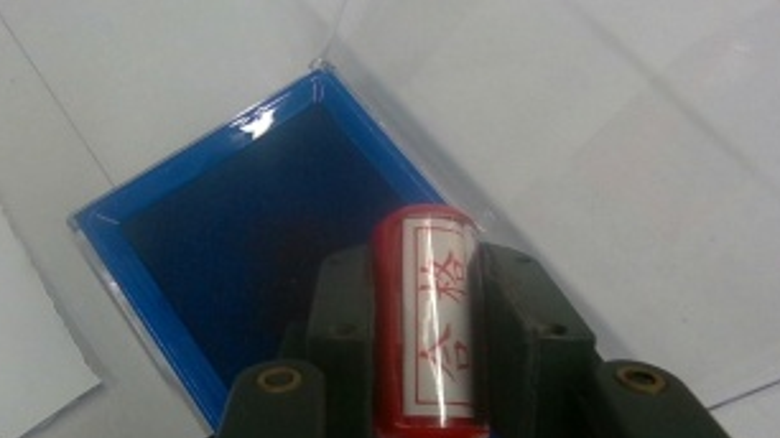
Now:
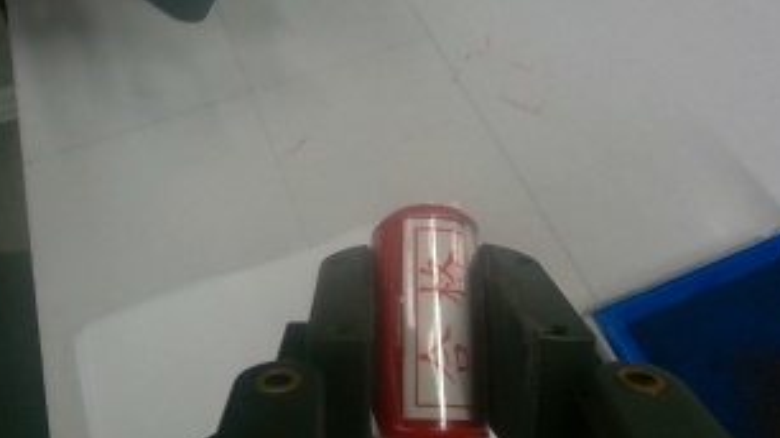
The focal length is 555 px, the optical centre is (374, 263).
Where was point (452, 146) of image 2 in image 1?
out of view
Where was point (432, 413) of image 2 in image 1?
moved
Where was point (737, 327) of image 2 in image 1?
[256, 197]
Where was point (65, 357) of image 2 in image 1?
out of view
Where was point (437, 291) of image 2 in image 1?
moved
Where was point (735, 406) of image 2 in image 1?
[245, 292]
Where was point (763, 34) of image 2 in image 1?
out of view
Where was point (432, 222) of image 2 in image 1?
moved
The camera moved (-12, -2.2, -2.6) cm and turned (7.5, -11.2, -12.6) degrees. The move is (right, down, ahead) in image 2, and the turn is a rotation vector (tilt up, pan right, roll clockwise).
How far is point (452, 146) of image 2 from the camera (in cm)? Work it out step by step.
In image 1: out of view, so can't triangulate
Depth by eye ~ 23.9 cm
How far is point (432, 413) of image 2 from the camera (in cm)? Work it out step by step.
In image 1: it moved, so can't triangulate
Depth by eye ~ 8.8 cm
